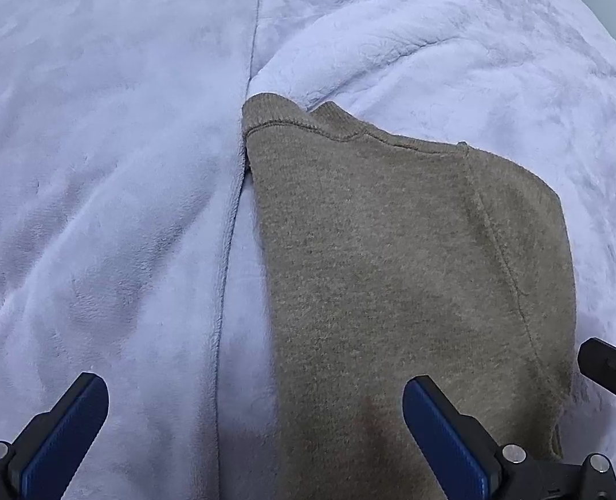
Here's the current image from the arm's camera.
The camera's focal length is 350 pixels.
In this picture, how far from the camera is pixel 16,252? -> The depth is 0.182 m.
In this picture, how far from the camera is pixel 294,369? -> The depth is 0.179 m.
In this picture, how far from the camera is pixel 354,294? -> The depth is 0.191 m.
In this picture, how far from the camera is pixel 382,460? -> The depth is 0.157 m.
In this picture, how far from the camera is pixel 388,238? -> The depth is 0.207 m.
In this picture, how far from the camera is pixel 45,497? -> The depth is 0.050 m.
